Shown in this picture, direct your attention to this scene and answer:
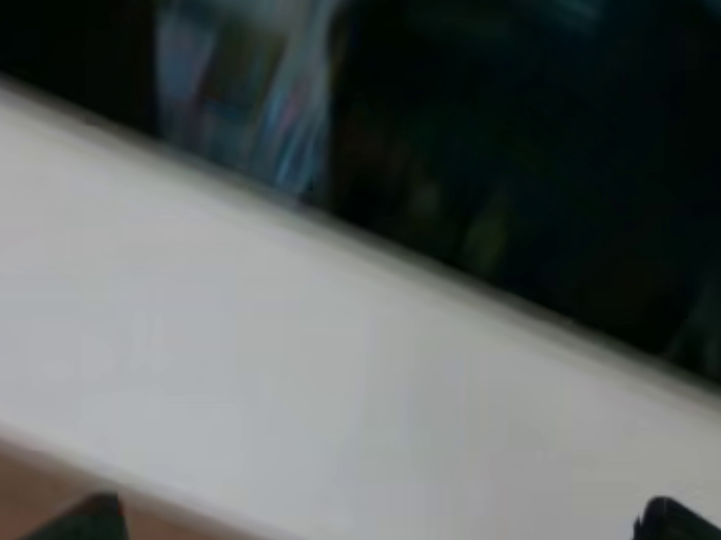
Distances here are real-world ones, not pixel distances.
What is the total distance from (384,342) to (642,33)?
456 millimetres

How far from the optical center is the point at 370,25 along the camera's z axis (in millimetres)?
744

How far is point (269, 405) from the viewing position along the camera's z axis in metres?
0.774

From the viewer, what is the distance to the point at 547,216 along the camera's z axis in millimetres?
775

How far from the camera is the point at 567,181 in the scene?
0.769 m

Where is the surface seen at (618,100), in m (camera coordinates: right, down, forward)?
(0.297, -0.195, 0.756)

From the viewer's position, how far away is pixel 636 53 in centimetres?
74.7

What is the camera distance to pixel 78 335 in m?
0.768

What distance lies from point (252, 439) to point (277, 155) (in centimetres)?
33.4

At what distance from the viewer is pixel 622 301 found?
78.8 cm

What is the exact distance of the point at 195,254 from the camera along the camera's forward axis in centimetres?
75.0

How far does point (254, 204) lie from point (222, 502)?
1.187ft

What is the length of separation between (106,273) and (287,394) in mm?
248

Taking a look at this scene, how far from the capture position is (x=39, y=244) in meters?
0.753

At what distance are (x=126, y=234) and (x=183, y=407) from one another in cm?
21.0

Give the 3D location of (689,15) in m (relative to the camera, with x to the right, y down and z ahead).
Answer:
(0.371, -0.287, 0.739)

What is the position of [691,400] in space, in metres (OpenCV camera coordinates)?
(0.400, 0.158, 0.775)

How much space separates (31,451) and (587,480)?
0.671 m
